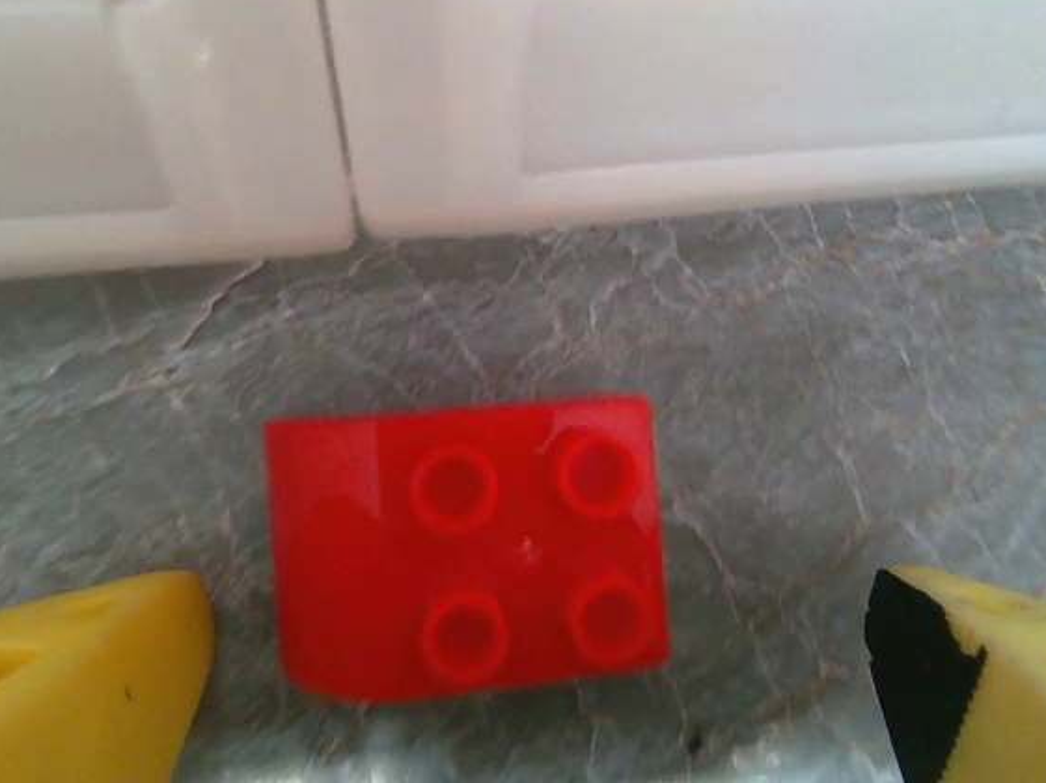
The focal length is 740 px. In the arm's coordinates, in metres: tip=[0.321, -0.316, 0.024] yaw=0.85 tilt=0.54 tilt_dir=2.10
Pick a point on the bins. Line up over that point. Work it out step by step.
Bins: at (713, 56)
Going straight down, the gripper lands at: (527, 608)
Gap right in the picture ≈ 0.011 m
Gap up in the picture ≈ 0.057 m
Picture right, in the arm's axes = (cos(yaw), sin(yaw)) = (cos(0.85), sin(0.85)) = (0.660, 0.751)
Picture up, in the arm's axes = (-sin(yaw), cos(yaw)) = (-0.751, 0.660)
Move = gap right * picture right + gap up * picture up = 0.011 * (0.660, 0.751) + 0.057 * (-0.751, 0.660) = (-0.036, 0.046) m
Goal = tip + move = (0.321, -0.316) + (-0.036, 0.046) = (0.285, -0.270) m
Length of the move = sqrt((-0.036)^2 + 0.046^2) = 0.058 m
Lined up to begin with (within 0.02 m)? 0.058 >= 0.02, so no
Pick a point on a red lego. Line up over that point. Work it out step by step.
Red lego: at (463, 543)
Going straight down, the gripper lands at: (527, 608)
Gap right in the picture ≈ -0.009 m
Gap up in the picture ≈ 0.011 m
Picture right, in the arm's axes = (cos(yaw), sin(yaw)) = (cos(0.85), sin(0.85)) = (0.660, 0.751)
Picture up, in the arm's axes = (-sin(yaw), cos(yaw)) = (-0.751, 0.660)
Move = gap right * picture right + gap up * picture up = -0.009 * (0.660, 0.751) + 0.011 * (-0.751, 0.660) = (-0.014, 0.001) m
Goal = tip + move = (0.321, -0.316) + (-0.014, 0.001) = (0.307, -0.315) m
Length of the move = sqrt((-0.014)^2 + 0.001^2) = 0.014 m
Lined up to begin with (within 0.02 m)? 0.014 < 0.02, so yes
